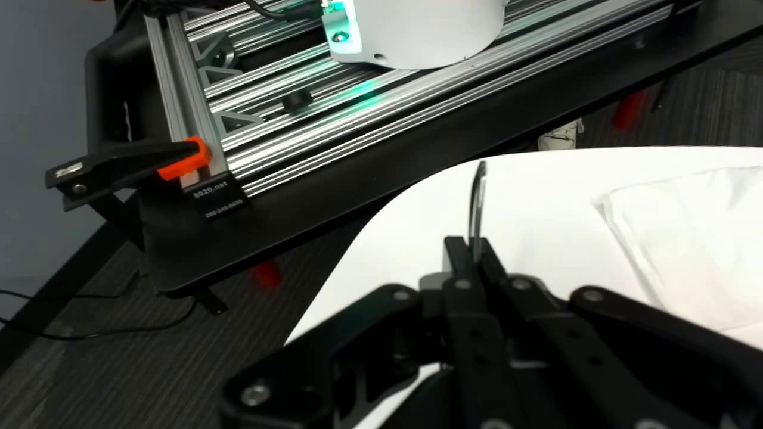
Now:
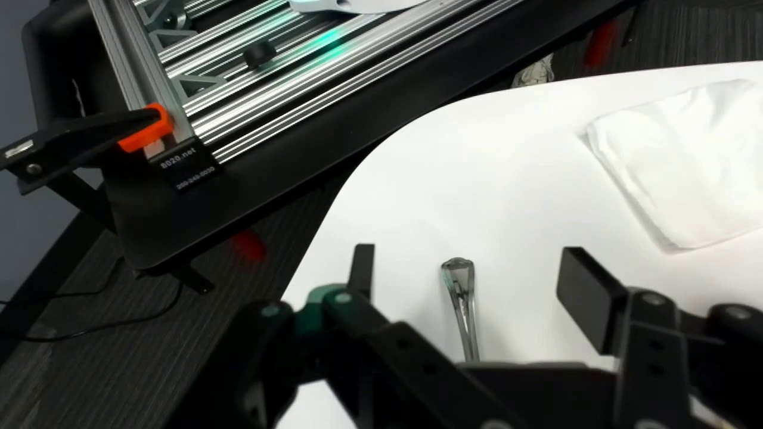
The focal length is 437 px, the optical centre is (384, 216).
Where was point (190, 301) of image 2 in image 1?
[203, 315]
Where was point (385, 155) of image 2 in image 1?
[405, 204]
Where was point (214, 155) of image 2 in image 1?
[244, 188]
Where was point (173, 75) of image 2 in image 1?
[216, 111]
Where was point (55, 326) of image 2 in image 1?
[72, 325]
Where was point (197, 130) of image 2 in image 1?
[231, 165]
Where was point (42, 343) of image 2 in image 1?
[57, 340]
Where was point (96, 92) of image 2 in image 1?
[144, 117]
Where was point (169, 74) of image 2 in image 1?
[212, 109]
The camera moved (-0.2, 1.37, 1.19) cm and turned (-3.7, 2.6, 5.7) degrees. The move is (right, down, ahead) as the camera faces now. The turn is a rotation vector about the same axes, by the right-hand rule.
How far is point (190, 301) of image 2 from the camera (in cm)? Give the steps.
Match in image 1: (203, 315)
Lens distortion: small
Corrected for the turn = (203, 315) rotated by (3.7, -2.6, -5.7) degrees = (192, 306)
Shift in y = 306 - 301 = 5 px, too small to triangulate
Depth by eye ≈ 114.2 cm
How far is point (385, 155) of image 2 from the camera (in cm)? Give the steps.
Match in image 1: (405, 204)
Lens distortion: small
Corrected for the turn = (405, 204) rotated by (3.7, -2.6, -5.7) degrees = (383, 175)
Shift in y = 175 - 155 = 20 px
Pixels from centre = 175 - 216 = -41 px
Depth = (focal length · move down - pixels from centre · move ahead) / shift = (437 · 1.37 - (-41) · 1.19) / 20 = (598.69 - (-48.79)) / 20 = 647.48 / 20 = 32.4 cm
